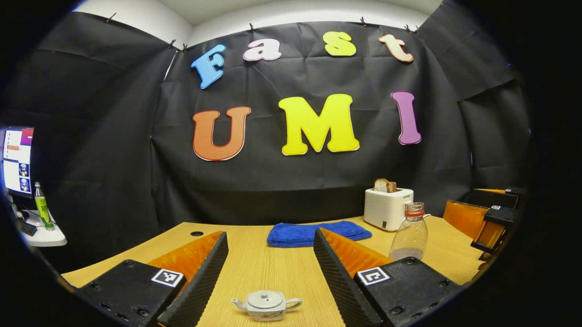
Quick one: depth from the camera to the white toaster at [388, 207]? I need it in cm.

Approximately 53.9 cm.

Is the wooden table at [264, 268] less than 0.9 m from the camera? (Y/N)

Y.

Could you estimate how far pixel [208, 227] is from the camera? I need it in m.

Approximately 0.668 m.

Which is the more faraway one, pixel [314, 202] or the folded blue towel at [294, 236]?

Pixel [314, 202].

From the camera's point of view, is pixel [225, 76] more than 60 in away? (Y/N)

N.

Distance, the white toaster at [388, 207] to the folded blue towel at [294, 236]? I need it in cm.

Approximately 34.4 cm.

